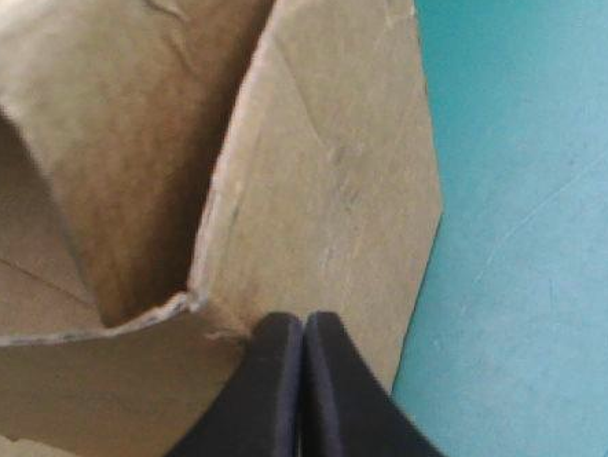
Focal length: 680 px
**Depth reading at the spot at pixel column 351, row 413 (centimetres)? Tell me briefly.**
Close to 8.7 centimetres.

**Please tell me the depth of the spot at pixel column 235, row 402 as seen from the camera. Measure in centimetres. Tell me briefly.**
I'd estimate 8.9 centimetres.

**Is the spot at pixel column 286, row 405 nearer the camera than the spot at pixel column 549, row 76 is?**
yes

